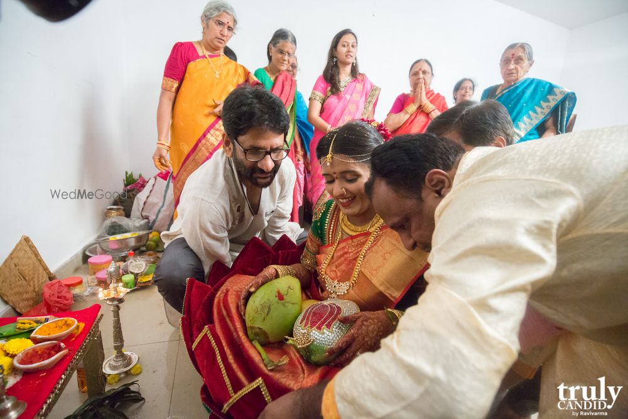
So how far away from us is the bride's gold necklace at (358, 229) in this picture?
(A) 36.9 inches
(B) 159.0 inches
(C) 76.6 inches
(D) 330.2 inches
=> A
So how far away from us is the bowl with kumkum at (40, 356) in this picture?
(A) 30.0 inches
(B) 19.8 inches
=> A
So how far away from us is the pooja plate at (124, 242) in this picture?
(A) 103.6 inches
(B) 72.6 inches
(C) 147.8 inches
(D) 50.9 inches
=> B
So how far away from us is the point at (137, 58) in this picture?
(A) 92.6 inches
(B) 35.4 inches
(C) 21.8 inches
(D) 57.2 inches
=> A
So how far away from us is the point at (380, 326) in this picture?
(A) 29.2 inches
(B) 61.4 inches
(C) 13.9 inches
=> A
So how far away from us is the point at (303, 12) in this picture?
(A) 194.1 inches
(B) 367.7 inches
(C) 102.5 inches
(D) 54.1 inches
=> C
